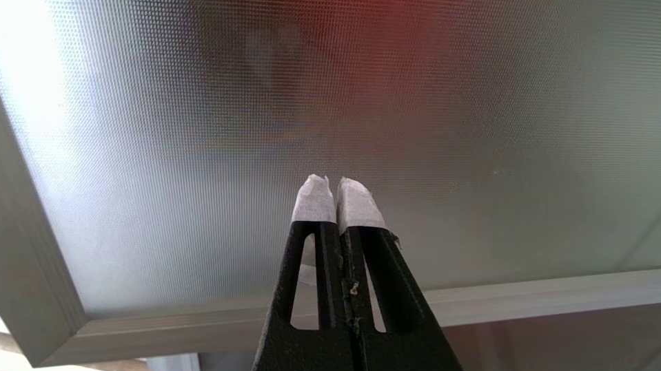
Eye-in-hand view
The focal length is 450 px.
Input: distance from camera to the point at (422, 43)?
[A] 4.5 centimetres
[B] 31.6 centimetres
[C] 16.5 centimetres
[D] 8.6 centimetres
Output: [B]
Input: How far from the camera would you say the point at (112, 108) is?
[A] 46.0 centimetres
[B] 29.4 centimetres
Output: [B]
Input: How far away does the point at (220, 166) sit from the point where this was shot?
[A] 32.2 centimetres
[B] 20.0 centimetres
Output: [A]
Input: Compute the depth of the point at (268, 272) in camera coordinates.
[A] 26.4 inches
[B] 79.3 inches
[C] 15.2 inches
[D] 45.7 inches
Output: [C]
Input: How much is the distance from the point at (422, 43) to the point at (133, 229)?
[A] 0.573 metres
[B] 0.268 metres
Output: [B]
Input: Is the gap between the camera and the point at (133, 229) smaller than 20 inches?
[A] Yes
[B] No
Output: [A]
